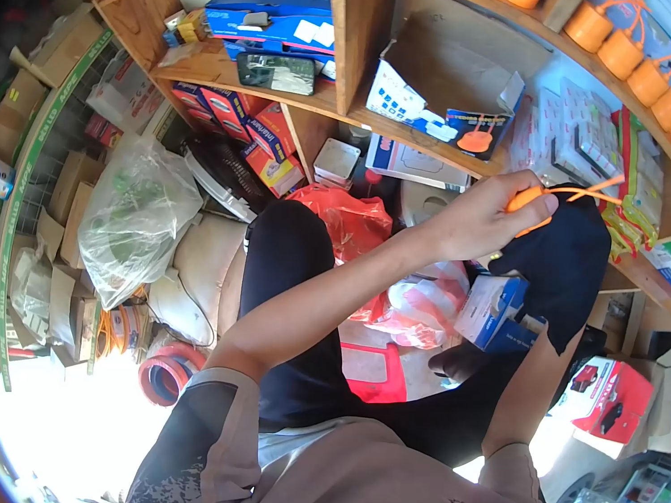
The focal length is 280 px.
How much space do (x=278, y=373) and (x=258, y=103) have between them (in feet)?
2.246

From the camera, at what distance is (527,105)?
34.8 cm

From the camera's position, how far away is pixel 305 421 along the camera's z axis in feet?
1.286

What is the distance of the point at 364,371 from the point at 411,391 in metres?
0.205

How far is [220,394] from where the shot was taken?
0.696 feet

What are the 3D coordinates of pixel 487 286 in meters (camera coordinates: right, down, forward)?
(0.413, 0.098, 0.669)

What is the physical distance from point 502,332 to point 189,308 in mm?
990

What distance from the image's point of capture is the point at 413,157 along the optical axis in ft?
1.858

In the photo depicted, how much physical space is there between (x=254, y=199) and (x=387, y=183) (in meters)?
0.412

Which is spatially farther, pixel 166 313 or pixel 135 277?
pixel 166 313

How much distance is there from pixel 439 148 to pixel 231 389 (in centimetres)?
45.3

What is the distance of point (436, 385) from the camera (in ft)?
3.141

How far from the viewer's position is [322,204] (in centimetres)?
71.1

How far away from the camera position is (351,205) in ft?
2.128

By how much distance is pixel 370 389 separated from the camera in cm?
59.3

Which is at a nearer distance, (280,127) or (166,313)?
(280,127)

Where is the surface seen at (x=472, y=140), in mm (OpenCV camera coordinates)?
(205, -170, 358)

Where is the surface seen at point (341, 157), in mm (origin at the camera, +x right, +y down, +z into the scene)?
(15, -289, 823)

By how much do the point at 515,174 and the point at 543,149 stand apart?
18.9cm

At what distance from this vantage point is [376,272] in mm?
251
